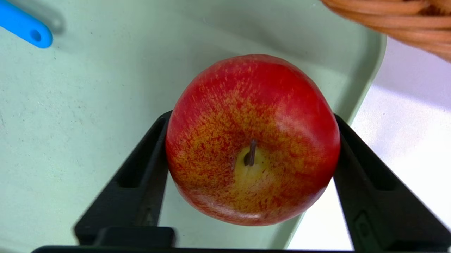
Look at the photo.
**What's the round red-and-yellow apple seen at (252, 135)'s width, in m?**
Looks like 0.063 m.

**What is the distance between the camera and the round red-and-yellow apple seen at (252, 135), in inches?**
Its depth is about 3.1 in.

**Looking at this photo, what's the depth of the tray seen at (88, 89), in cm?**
The tray seen at (88, 89) sits about 14.7 cm away.

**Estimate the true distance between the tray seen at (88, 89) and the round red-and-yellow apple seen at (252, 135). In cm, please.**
Approximately 12.4 cm.

